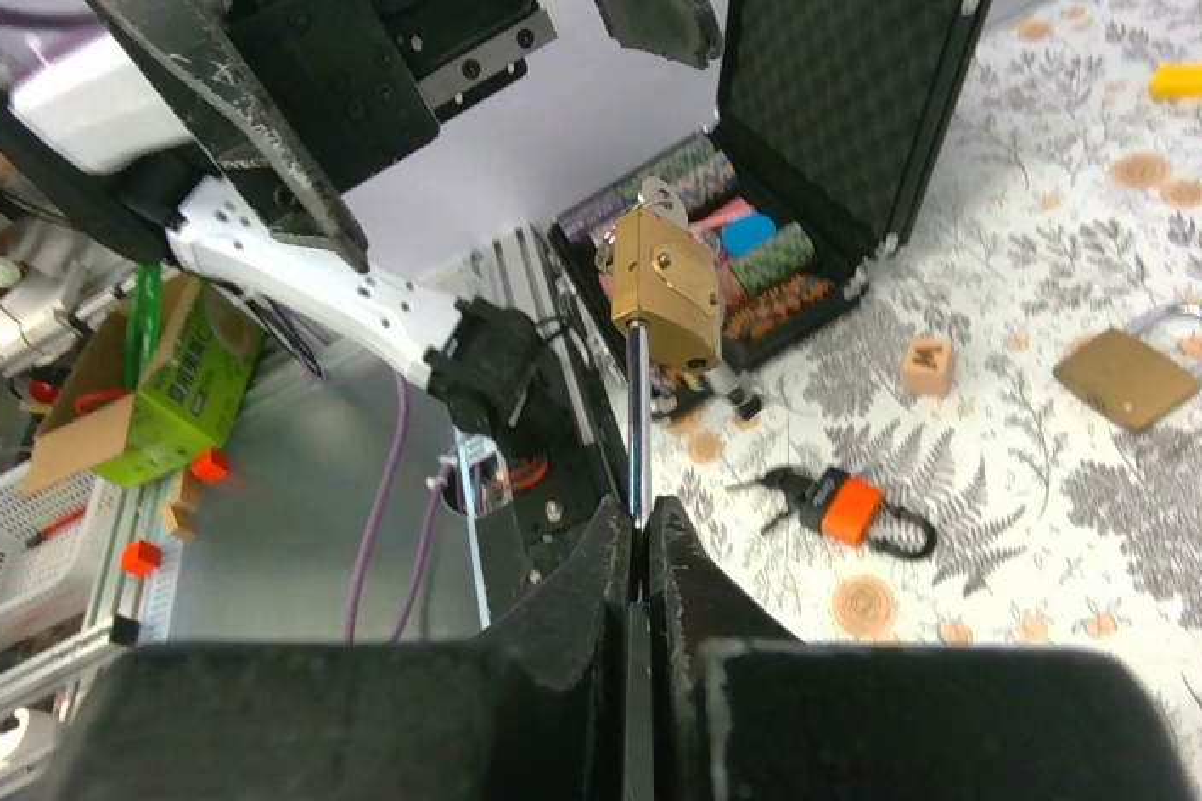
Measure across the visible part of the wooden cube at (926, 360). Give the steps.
True size: about 4.1 cm
Edges: (926, 338), (926, 396)
Size in the image = 396 - 338 = 58 px
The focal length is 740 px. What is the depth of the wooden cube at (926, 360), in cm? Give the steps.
Depth = focal length * true size / size in the image = 740 * 4.1 / 58 = 52.3 cm
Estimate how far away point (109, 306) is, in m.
1.155
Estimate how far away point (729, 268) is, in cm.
61.9
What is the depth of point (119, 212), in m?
0.465
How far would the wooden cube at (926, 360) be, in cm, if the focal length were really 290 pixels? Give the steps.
Depth = focal length * true size / size in the image = 290 * 4.1 / 58 = 20.5 cm
